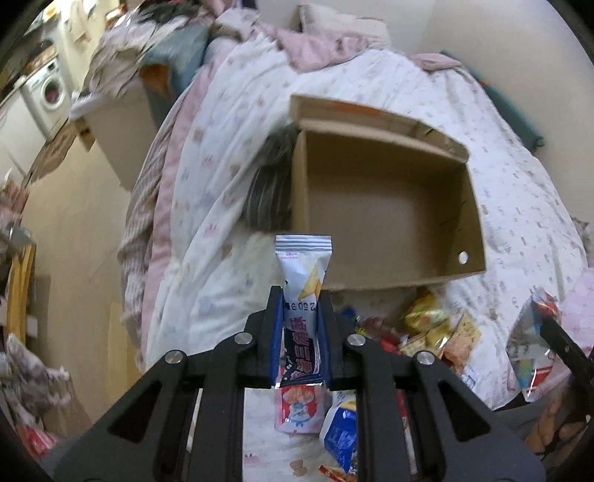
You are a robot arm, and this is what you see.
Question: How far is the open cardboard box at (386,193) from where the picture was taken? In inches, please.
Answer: approx. 14.2 in

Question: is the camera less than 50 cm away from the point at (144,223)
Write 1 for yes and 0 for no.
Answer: 1

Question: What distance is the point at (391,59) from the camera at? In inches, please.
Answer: approx. 26.8 in

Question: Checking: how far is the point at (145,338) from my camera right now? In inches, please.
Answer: approx. 9.0 in

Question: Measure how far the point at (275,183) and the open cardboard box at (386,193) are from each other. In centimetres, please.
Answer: approx. 18.6 cm

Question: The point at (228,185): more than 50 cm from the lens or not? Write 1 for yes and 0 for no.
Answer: 0

